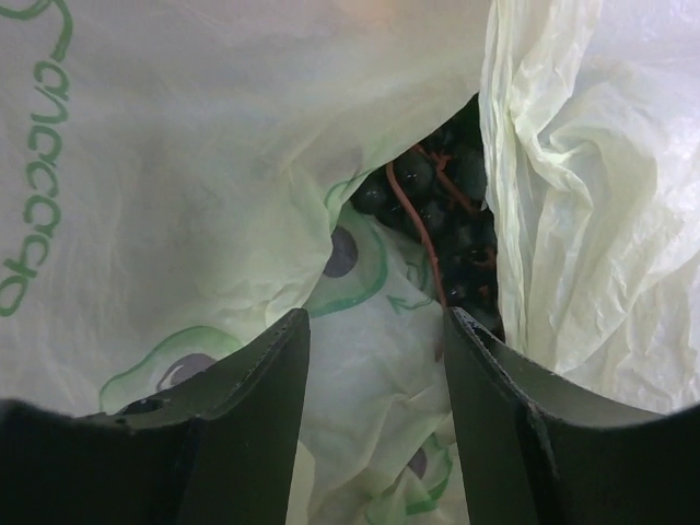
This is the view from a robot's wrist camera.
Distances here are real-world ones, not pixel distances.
Tell me how far it is between the spot at pixel (476,462) and the spot at pixel (335,470). A rough figure will do. Tell me briefly. -> Estimated: 10 cm.
Would you say the spot at pixel (178,174) is behind the spot at pixel (458,289), depth-wise, from the camera's view? Write 1 for yes and 0 for no. -> 0
Guess how far the spot at pixel (335,470) is from the lens. A rough figure will do. Answer in a sentence. -> I'd say 18 cm.
Does the spot at pixel (185,267) appear closer to the camera than the spot at pixel (476,462) in this picture? Write 1 for yes and 0 for no. -> 0
If I'm looking through this camera, how far away is the spot at pixel (360,259)? A rough figure will do. Answer in a sentence. -> The depth is 21 cm.
